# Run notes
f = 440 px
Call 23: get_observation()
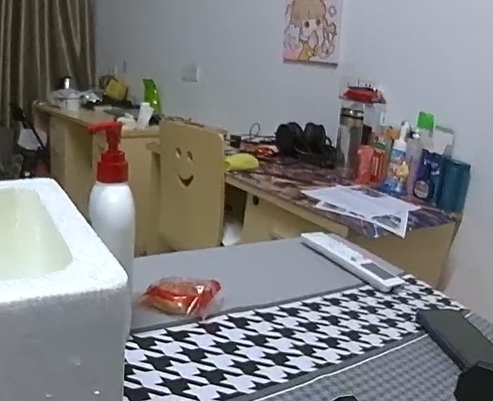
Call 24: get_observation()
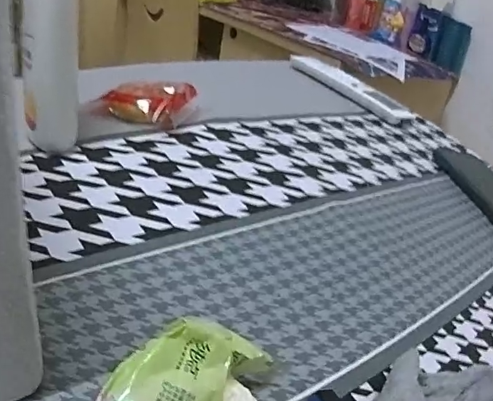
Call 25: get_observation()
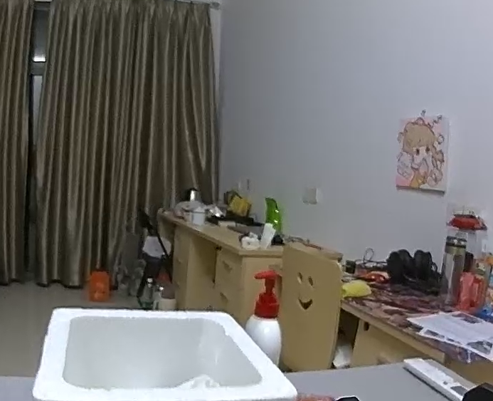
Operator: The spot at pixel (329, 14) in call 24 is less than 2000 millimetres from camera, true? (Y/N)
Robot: Y
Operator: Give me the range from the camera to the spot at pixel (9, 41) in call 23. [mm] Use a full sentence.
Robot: The depth of the spot at pixel (9, 41) in call 23 is 3114 millimetres.
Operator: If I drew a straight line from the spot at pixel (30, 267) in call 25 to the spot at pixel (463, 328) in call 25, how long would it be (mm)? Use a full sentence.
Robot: The spot at pixel (30, 267) in call 25 and the spot at pixel (463, 328) in call 25 are 3653 millimetres apart.
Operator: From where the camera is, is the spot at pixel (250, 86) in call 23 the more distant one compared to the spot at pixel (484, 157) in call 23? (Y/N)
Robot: Y
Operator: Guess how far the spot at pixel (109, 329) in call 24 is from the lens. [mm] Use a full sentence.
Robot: The camera depth at the spot at pixel (109, 329) in call 24 is 175 millimetres.
